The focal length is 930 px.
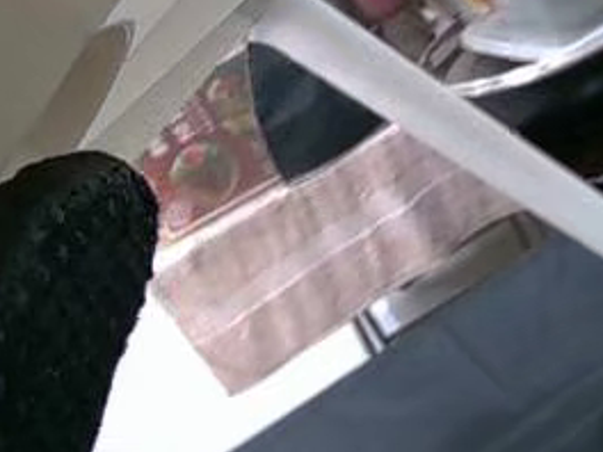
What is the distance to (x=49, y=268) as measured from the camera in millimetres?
78

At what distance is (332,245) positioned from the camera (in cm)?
120.1

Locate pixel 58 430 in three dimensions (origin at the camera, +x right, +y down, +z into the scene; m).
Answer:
(-0.019, 0.016, 0.080)

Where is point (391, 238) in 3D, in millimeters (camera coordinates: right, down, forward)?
(118, 16, 1209)

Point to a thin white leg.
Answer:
(524,170)

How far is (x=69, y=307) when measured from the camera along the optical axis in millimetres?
81

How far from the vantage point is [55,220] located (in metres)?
0.081

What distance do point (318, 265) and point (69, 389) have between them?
112.5 centimetres

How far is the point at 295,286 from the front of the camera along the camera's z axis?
1206 millimetres

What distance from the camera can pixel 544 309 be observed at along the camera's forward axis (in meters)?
0.683

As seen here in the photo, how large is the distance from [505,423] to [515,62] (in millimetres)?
411

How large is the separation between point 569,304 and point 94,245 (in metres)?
0.626

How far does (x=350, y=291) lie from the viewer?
1.218 metres

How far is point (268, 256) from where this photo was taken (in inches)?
47.00
